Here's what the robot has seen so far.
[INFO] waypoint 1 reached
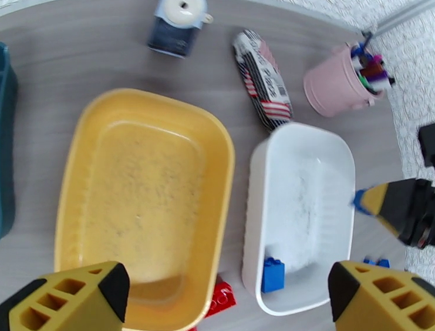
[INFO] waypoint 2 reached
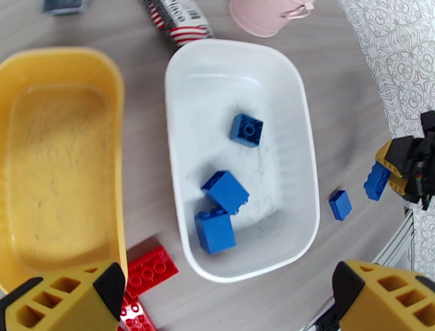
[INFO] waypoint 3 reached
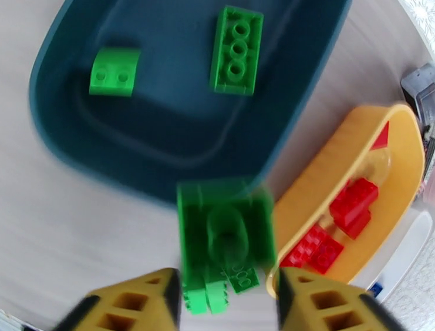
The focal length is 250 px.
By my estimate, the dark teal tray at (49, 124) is 5 in from the camera.
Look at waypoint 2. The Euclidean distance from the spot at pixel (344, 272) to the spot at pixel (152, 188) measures 9 in.
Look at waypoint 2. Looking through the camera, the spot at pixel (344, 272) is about 3 in away.
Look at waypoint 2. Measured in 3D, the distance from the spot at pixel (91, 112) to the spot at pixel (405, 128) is 26 in.
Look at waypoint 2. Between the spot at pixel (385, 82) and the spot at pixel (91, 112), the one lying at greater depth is the spot at pixel (385, 82).
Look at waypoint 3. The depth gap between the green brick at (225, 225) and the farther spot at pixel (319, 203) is 4 in.
